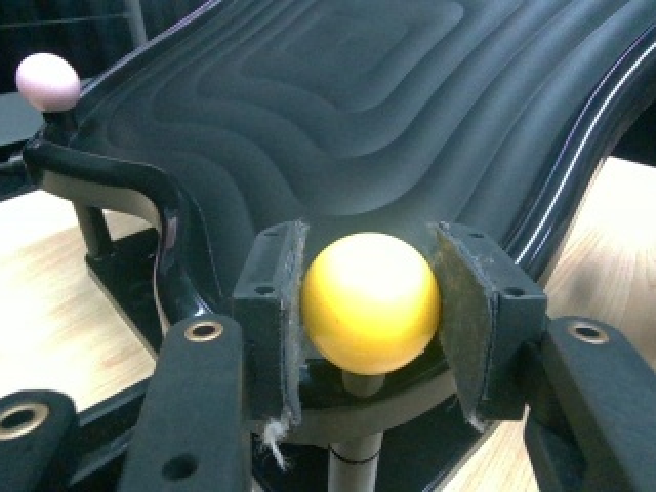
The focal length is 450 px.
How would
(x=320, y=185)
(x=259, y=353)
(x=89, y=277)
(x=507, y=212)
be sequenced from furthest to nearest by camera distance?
(x=89, y=277) → (x=320, y=185) → (x=507, y=212) → (x=259, y=353)

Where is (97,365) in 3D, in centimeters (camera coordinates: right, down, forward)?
(-13.0, 6.7, 24.9)

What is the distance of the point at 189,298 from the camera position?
0.430ft

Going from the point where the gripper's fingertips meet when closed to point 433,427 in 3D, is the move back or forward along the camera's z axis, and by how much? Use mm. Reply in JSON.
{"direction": "forward", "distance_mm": 99}

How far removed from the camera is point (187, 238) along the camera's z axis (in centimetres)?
16.2

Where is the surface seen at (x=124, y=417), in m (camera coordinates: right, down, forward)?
(-0.031, 0.026, 0.066)

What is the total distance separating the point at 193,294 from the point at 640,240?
0.38 m

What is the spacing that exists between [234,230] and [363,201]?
0.165 ft

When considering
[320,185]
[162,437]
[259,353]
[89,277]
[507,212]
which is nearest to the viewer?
[162,437]

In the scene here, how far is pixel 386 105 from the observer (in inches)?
7.61

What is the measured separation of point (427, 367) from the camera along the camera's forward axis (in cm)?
10.2

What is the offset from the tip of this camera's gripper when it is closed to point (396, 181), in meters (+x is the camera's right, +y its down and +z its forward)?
(0.016, -0.032, 0.055)

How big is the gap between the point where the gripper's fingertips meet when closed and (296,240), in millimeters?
30

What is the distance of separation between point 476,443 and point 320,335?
0.16 metres

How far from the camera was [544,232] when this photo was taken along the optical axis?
0.448 feet

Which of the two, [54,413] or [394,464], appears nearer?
[54,413]

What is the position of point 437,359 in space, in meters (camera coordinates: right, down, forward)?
(0.025, 0.026, 0.103)

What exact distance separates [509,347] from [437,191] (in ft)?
0.33

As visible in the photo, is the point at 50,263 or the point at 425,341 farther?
the point at 50,263

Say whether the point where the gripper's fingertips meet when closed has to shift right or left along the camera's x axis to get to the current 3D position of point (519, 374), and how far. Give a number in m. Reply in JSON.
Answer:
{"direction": "right", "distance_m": 0.020}

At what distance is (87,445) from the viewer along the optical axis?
63 mm

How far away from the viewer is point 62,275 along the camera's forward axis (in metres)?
0.32

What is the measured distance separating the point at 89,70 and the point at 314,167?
1.94 metres

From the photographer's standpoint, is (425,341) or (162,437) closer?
(162,437)

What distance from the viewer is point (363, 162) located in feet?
0.58

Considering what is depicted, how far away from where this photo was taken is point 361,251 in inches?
3.34

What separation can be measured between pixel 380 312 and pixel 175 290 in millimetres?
78
